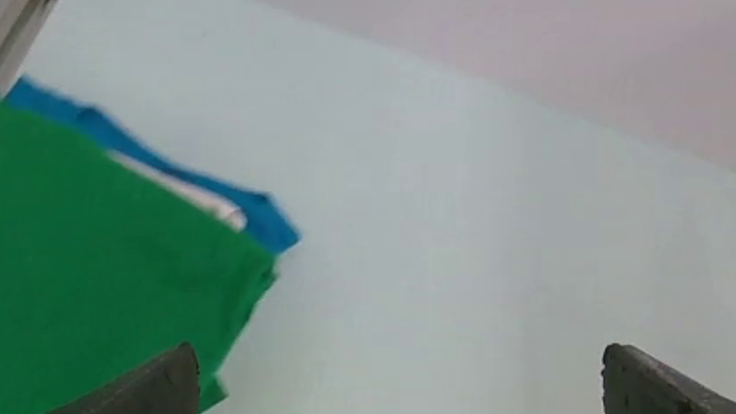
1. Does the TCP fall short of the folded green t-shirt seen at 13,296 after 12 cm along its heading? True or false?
true
